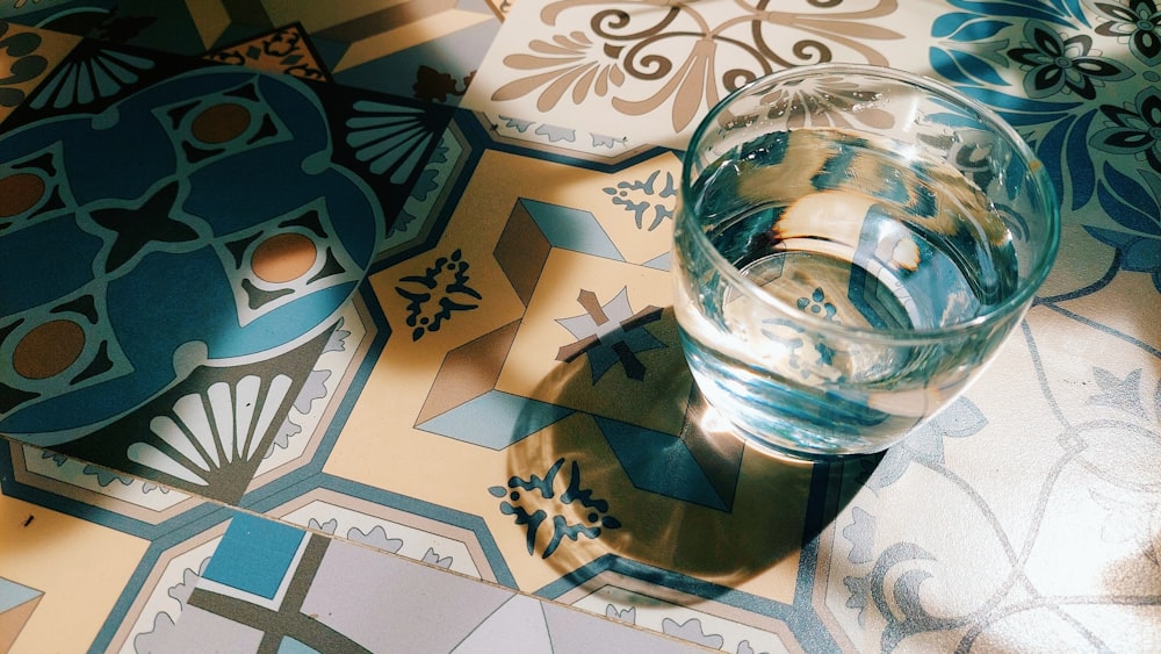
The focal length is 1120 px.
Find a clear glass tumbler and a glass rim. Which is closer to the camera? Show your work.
Clear glass tumbler: pixel (853, 252), depth: about 28.9 cm
Glass rim: pixel (859, 331), depth: about 21.1 cm
Compare the depths: 21.1 < 28.9
Answer: glass rim
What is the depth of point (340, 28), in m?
0.380
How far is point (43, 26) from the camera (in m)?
0.385
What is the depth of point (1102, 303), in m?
0.299
